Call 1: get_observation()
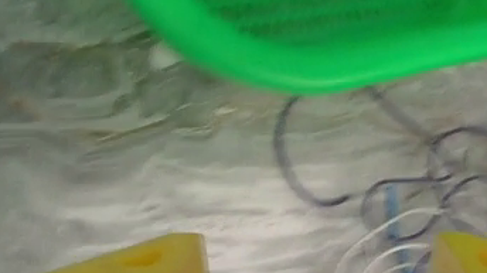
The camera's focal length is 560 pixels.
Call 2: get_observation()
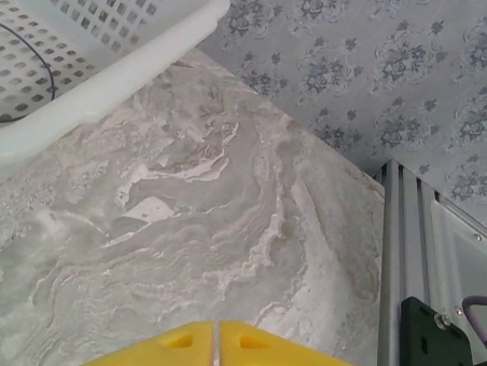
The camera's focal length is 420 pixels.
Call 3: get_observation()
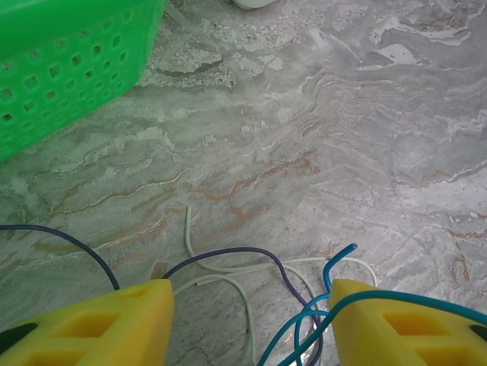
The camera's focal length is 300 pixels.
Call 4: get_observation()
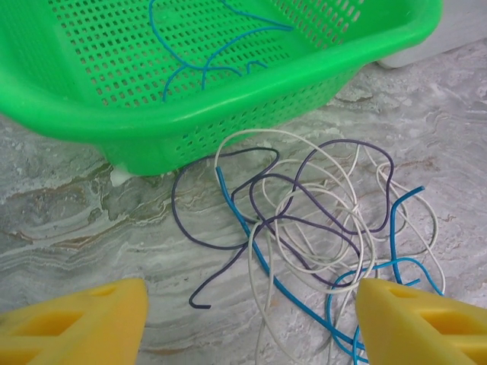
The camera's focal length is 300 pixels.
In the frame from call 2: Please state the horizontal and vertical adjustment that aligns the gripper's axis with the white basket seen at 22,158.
left 6.7 cm / up 1.7 cm
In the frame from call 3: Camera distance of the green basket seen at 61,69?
approximately 9.0 cm
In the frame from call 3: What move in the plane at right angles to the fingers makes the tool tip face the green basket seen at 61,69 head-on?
left 5.8 cm / up 6.4 cm
